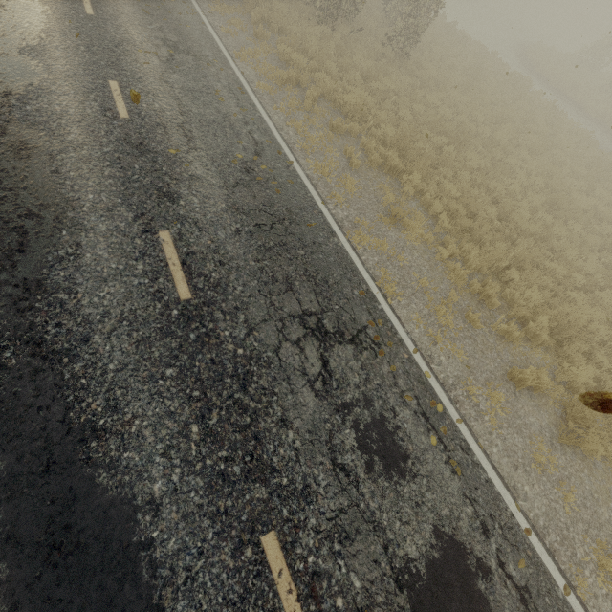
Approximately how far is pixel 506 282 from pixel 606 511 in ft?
17.2

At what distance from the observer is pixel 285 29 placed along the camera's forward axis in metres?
12.7

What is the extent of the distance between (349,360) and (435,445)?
1.91m

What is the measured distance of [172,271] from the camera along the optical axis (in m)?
5.19

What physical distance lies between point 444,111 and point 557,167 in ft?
16.6

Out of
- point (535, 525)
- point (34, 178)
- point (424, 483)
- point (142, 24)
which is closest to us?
point (424, 483)

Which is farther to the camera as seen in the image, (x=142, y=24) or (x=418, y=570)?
(x=142, y=24)

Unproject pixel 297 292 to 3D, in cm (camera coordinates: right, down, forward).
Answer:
(-15, -26, 574)

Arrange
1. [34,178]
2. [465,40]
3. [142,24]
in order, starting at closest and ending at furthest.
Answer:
1. [34,178]
2. [142,24]
3. [465,40]

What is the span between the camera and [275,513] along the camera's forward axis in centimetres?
383

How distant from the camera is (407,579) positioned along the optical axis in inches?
152

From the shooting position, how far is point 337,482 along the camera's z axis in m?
4.21

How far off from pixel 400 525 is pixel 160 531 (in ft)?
10.00

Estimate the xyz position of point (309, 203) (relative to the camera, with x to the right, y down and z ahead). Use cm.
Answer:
(8, -245, 728)

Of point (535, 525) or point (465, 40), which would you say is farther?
point (465, 40)

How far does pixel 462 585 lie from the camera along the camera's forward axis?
4.02 meters

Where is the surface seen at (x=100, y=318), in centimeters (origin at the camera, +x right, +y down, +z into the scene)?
(-300, 19, 447)

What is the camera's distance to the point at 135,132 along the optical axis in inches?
264

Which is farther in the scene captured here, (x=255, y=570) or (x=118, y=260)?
(x=118, y=260)

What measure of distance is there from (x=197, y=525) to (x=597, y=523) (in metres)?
6.62

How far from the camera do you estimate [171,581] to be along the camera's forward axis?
10.7 ft

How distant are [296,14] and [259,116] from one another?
937cm

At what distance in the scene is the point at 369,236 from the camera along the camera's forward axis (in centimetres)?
754
